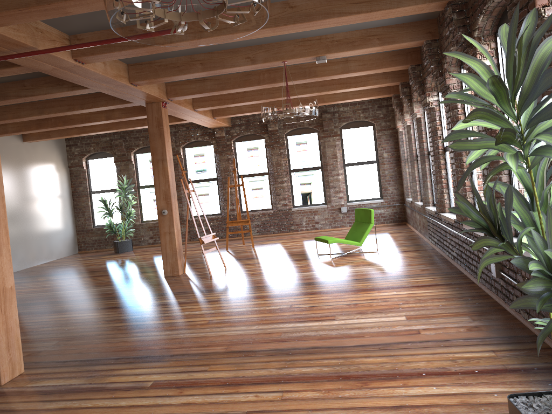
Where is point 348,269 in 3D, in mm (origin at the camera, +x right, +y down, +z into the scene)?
(1120, 1311, 7379)

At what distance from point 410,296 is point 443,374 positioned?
7.10 feet

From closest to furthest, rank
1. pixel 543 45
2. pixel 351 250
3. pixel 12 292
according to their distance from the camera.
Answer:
pixel 543 45 < pixel 12 292 < pixel 351 250

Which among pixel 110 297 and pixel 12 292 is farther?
pixel 110 297

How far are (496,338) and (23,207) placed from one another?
11227mm

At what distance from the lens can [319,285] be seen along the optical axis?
6.53 meters

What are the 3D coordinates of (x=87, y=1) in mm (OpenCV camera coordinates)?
(-1551, -1511, 3931)

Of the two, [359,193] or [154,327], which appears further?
[359,193]

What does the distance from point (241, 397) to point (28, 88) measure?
5914 mm

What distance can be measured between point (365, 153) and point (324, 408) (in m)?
10.2

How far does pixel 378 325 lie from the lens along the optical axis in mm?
4600

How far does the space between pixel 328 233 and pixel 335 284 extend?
571cm

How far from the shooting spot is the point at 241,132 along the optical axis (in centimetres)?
1308

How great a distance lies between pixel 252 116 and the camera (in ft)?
42.7

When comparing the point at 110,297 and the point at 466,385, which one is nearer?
the point at 466,385

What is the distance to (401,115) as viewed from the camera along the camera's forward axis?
10.7 meters

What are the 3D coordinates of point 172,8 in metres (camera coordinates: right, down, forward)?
(-0.59, -1.01, 2.73)

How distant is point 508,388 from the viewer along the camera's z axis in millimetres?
3072

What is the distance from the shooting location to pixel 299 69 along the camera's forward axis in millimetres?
8018

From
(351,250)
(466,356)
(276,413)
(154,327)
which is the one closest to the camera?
(276,413)

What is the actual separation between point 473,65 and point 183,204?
12.0 meters

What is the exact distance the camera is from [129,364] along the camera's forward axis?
426 cm

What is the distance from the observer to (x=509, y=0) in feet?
11.8
